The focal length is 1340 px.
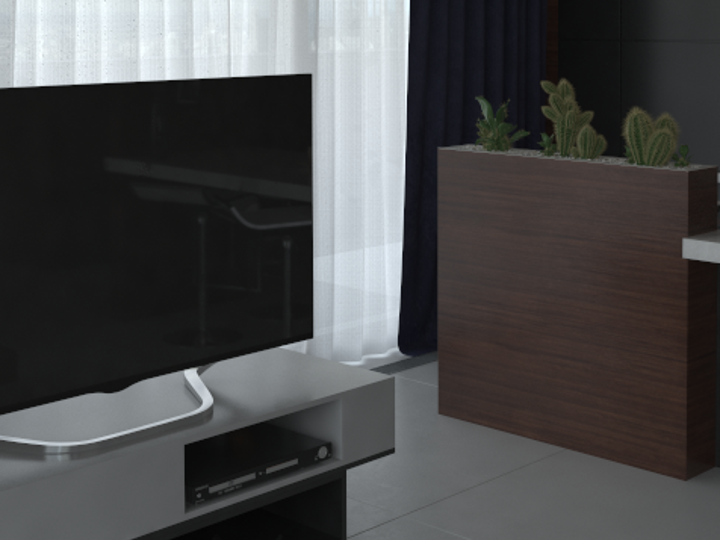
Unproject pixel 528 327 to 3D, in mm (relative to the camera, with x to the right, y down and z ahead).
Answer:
(574, 192, 4585)

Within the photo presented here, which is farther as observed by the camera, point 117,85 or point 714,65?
point 714,65

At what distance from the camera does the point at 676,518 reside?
3.94 meters

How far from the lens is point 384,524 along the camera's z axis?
155 inches

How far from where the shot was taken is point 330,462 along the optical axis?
3.44 metres

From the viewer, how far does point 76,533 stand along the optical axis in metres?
2.92

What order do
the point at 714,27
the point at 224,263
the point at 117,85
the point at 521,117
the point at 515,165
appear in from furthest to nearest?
the point at 521,117 > the point at 714,27 > the point at 515,165 > the point at 224,263 > the point at 117,85

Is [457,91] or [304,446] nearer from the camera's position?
[304,446]

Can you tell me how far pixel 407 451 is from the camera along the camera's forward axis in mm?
4549

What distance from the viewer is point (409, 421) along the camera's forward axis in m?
4.87

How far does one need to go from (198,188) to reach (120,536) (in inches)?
32.0

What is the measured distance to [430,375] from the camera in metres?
5.44

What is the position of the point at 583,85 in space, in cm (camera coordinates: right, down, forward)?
(103, -85, 611)

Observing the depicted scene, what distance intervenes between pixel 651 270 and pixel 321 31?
5.92 feet

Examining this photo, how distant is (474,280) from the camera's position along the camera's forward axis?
473 centimetres

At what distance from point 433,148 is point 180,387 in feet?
8.30

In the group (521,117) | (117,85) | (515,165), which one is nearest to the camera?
(117,85)

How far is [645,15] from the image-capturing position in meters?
5.81

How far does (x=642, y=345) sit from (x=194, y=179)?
170 cm

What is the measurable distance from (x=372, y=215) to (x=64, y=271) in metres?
2.69

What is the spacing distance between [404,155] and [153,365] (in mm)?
2573

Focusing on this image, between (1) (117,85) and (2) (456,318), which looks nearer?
(1) (117,85)

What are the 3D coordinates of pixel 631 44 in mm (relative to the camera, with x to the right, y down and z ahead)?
(1220, -1004, 5881)
